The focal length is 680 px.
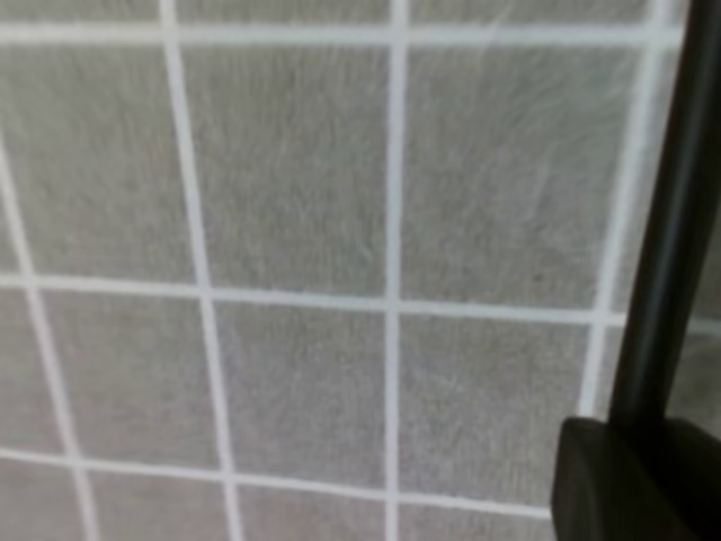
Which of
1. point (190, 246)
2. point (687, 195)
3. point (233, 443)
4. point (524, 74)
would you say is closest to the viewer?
point (687, 195)

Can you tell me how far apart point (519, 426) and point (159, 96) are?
94 mm

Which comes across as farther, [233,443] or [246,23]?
[233,443]

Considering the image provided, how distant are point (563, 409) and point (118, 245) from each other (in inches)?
3.72

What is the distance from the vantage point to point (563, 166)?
0.377 feet

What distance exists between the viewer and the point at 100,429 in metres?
0.162

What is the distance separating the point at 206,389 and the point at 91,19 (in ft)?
0.250

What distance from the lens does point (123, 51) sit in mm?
119

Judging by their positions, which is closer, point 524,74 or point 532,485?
point 524,74

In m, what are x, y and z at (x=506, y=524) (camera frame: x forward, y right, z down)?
(0.153, 0.035, 0.052)

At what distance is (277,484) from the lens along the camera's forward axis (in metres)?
0.159

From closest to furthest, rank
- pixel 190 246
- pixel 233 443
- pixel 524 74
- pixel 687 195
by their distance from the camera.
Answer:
pixel 687 195 < pixel 524 74 < pixel 190 246 < pixel 233 443

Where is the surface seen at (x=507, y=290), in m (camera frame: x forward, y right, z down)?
(0.127, 0.029, 0.000)

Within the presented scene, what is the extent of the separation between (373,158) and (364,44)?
0.019 meters

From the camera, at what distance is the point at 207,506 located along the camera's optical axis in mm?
167

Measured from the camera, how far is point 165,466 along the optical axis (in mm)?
163

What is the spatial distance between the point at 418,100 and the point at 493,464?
0.078 m

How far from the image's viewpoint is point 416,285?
0.130 metres

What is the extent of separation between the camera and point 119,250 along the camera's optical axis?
13.8 centimetres

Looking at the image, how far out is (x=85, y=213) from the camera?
0.445 feet

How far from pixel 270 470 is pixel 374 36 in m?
0.097

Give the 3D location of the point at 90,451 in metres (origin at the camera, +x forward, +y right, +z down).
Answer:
(0.166, -0.062, 0.038)
